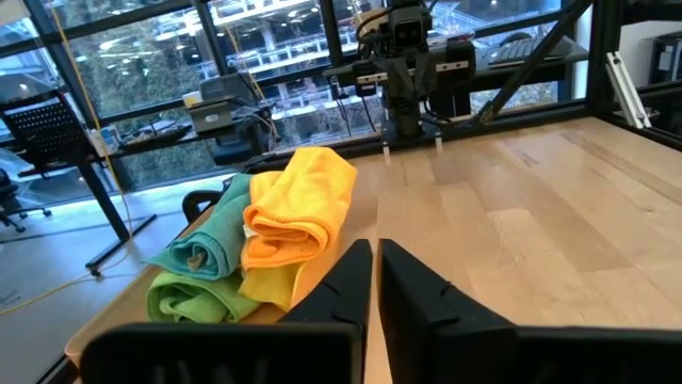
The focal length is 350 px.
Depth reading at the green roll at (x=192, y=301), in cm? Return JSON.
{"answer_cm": 34.3}
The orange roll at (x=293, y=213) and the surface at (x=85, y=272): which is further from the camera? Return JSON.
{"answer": "surface at (x=85, y=272)"}
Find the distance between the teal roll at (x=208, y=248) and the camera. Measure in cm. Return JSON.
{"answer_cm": 32.5}
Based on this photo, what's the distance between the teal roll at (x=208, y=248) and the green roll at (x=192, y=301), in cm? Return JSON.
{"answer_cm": 6.3}
